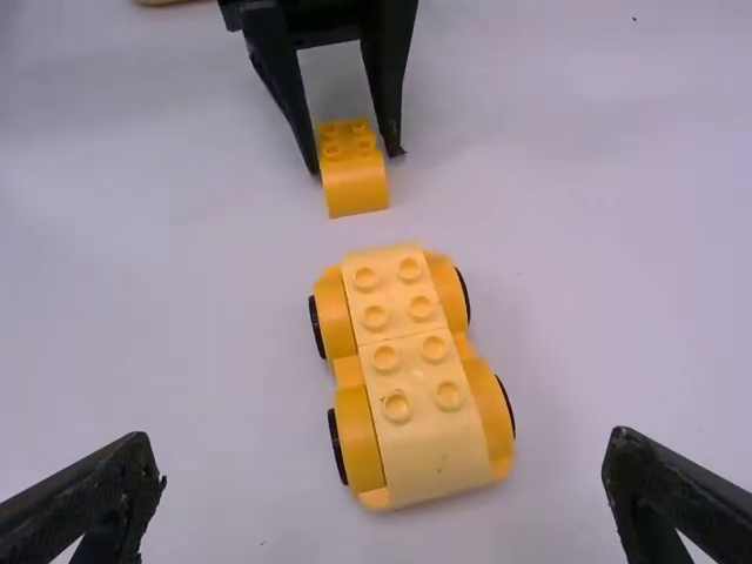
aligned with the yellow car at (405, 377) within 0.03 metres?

yes

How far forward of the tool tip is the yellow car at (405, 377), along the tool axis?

4.8 centimetres

